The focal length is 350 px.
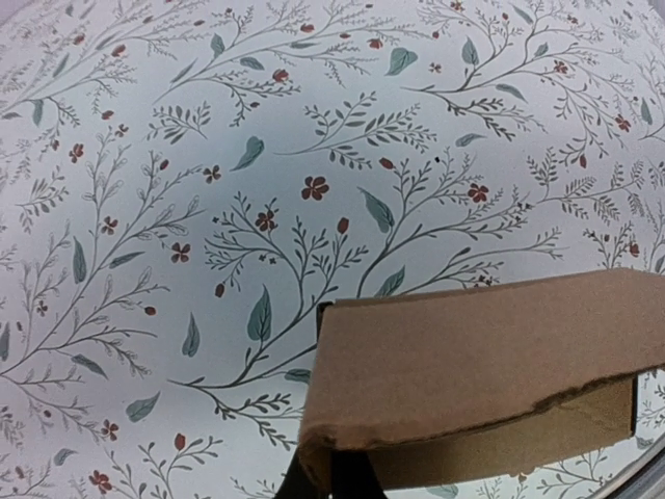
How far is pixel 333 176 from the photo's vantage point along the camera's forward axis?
217mm

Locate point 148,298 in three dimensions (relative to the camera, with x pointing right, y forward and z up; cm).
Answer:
(-11.5, 20.3, -3.5)

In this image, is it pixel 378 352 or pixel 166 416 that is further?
pixel 166 416

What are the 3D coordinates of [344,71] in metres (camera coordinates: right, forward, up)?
(0.011, 0.235, 0.125)

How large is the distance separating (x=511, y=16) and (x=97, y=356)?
436 mm

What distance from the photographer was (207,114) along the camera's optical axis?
0.755 feet

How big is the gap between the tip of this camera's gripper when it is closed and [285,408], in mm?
107

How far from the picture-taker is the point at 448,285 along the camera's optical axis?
0.202 metres

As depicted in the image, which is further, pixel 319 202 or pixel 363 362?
pixel 319 202

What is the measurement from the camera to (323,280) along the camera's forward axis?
204mm

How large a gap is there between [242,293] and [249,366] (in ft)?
0.141

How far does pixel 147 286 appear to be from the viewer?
20.5cm

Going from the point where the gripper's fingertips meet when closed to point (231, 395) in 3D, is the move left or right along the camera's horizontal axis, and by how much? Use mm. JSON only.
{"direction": "left", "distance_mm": 58}

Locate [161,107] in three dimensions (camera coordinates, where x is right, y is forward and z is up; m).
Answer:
(-0.126, 0.233, 0.103)

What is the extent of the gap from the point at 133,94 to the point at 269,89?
0.116 m

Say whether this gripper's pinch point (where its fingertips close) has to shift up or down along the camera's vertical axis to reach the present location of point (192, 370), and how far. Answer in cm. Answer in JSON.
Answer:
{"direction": "down", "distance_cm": 2.3}

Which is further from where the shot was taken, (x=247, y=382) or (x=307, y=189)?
(x=307, y=189)

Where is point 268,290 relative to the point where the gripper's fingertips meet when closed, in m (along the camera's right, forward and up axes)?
(-0.036, 0.111, 0.026)

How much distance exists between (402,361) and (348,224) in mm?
147

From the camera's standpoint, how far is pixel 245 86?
234 mm

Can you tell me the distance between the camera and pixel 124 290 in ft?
0.671

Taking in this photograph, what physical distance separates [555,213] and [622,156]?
0.104 m

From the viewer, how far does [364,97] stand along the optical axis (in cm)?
23.0

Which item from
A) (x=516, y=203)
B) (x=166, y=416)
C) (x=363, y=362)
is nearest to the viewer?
(x=363, y=362)

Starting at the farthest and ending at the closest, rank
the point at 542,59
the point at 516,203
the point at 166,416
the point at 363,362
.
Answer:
the point at 542,59
the point at 516,203
the point at 166,416
the point at 363,362

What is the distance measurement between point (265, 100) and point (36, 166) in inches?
8.25

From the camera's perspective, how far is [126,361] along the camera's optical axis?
0.195 m
